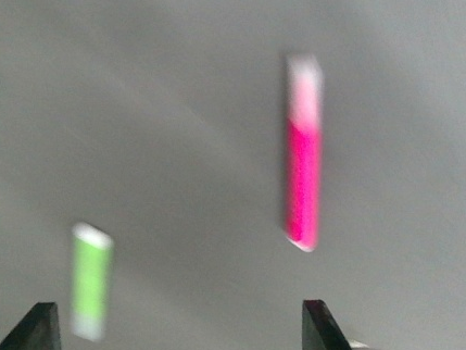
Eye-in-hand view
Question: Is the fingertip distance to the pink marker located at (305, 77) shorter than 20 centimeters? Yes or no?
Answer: Yes.

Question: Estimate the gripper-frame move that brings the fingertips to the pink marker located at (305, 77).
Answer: 6.5 centimeters right / 10.8 centimeters up / 8.5 centimeters forward.

